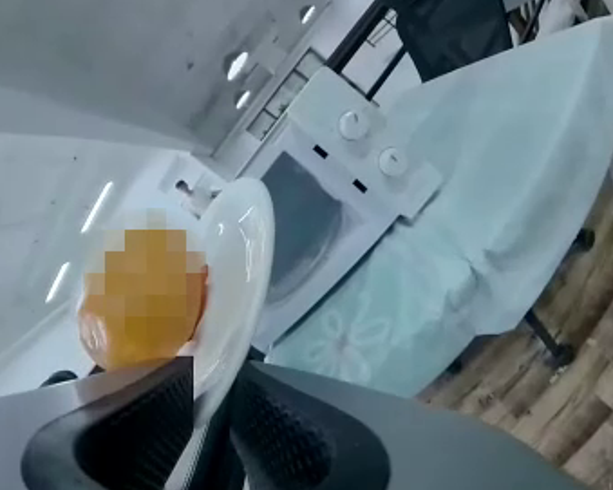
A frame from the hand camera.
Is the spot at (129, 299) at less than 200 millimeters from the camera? Yep
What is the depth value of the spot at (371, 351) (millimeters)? 337 millimeters
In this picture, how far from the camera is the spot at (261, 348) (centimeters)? 50.1 centimeters
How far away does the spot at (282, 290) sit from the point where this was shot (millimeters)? 514 millimeters
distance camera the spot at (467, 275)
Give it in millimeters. 302 millimeters
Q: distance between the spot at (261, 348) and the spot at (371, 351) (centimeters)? 23.9 centimeters
